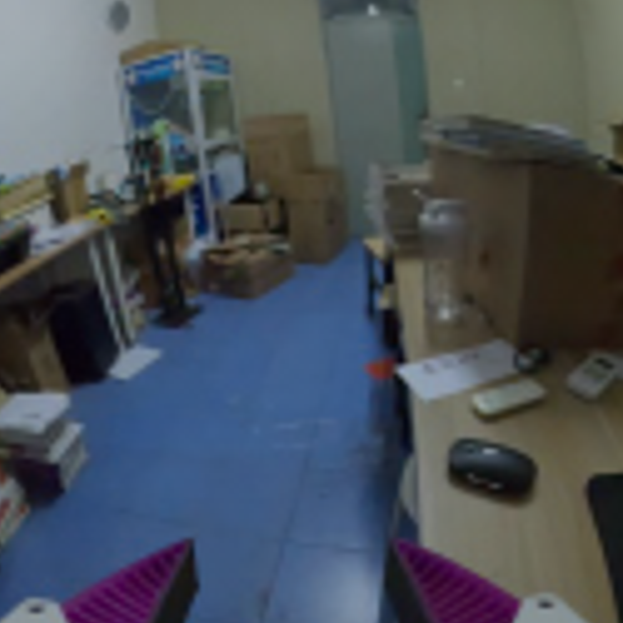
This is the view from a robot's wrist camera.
is the blue floor aisle at (x=246, y=421) nearer to camera compared to the dark mouse at (x=490, y=466)
1: No
2: Yes
1
Distance of the wooden desk at (x=560, y=461) from the lens?
1: 0.62 meters
2: 0.88 meters
3: 0.43 meters
4: 1.25 meters
3
Say the depth of the door at (x=376, y=72).
1: 3.47 meters
2: 1.86 meters
1
How far off is the spot at pixel (x=386, y=381) from whoever took this picture?
1: 0.92 meters
2: 1.89 meters
2
Is it the spot at pixel (x=381, y=560) or the spot at pixel (x=401, y=451) that's closer to the camera?
1: the spot at pixel (x=381, y=560)
2: the spot at pixel (x=401, y=451)
1
The spot at pixel (x=97, y=311) is how far from the camera?
1: 2.06 meters
2: 16.09 meters
3: 4.09 meters
4: 8.11 meters
1
Distance of the spot at pixel (x=112, y=211) from the lens?
1: 0.80 meters
2: 3.81 meters
3: 2.27 meters
4: 1.35 meters
3
Guess how far the spot at pixel (x=366, y=67) is from the lens.
1: 3.47 meters
2: 2.27 meters
3: 5.29 meters
1
